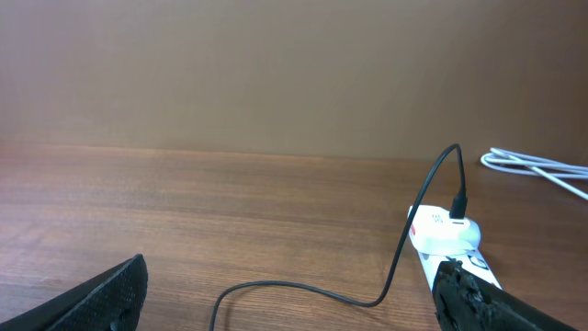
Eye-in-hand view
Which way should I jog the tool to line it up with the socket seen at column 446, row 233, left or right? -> Measured against the claw, the socket seen at column 446, row 233 lies right.
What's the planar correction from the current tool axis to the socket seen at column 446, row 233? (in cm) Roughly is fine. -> The in-plane displacement from the gripper axis to the socket seen at column 446, row 233 amounts to 17 cm right and 13 cm down.
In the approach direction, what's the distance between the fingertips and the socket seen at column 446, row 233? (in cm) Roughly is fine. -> The along-axis distance from the fingertips to the socket seen at column 446, row 233 works out to 19 cm.
